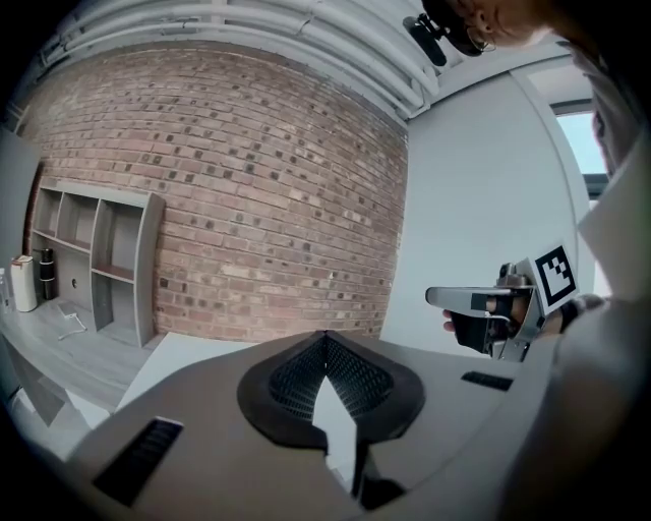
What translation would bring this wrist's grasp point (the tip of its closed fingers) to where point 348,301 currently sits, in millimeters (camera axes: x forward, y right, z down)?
(780, 135, 203)

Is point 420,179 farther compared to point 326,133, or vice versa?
point 420,179

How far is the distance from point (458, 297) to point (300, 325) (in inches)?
29.46

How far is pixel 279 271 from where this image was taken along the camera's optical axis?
697 mm

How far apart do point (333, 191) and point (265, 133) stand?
0.455 m

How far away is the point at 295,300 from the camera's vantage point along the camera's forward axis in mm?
743

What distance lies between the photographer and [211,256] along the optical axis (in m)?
0.559

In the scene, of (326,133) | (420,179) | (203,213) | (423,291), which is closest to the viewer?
(203,213)

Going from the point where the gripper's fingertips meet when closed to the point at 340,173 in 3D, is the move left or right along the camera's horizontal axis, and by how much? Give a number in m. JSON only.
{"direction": "right", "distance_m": 0.081}

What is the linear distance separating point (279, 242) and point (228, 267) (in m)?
0.248

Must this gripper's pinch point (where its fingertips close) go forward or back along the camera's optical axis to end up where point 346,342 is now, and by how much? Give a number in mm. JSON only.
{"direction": "back", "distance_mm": 20}

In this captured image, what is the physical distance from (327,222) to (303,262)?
0.788 ft

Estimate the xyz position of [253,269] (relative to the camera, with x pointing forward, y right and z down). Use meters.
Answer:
(0.643, -0.313, 0.046)

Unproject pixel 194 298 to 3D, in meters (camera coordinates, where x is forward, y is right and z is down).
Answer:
(0.534, -0.557, 0.172)

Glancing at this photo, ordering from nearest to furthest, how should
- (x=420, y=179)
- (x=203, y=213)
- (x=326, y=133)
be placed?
1. (x=203, y=213)
2. (x=326, y=133)
3. (x=420, y=179)

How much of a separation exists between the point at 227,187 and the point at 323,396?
901 millimetres

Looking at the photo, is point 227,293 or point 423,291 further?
point 423,291

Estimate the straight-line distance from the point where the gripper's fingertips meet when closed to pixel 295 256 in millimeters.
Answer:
637

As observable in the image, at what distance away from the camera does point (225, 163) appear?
1.780ft

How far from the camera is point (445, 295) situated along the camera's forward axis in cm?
15.5

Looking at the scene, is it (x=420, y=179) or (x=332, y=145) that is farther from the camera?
(x=420, y=179)

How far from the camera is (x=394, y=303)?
102.8cm

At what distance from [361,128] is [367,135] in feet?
0.211

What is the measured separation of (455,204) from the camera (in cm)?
75.9

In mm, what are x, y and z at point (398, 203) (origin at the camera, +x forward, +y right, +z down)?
(1029, 542, -411)

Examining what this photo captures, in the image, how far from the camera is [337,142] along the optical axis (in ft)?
2.537

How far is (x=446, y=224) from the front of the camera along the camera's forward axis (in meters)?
0.803
